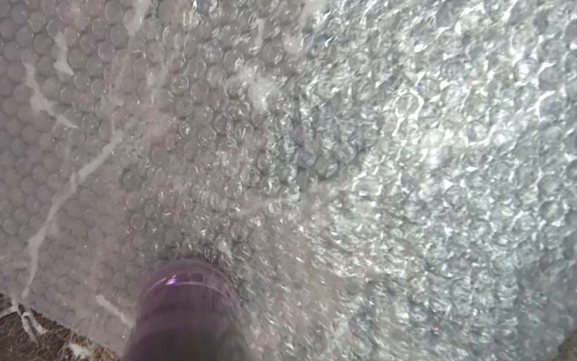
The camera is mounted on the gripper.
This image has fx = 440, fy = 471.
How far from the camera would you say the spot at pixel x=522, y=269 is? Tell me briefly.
Roughly 233 mm.

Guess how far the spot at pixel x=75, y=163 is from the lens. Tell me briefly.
Somewhere near 226 mm.

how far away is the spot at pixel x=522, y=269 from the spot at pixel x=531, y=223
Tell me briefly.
Just about 21 mm.

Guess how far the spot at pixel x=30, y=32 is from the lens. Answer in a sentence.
It's 211 mm away.

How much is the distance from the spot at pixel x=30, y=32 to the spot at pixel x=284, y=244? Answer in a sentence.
I'd say 170 mm.

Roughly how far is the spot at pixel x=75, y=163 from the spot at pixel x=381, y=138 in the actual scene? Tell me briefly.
Close to 158 mm.

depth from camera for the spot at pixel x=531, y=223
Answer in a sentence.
It's roughly 227 mm from the lens.

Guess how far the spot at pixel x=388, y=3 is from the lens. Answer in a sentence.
The spot at pixel x=388, y=3 sits about 206 mm away.

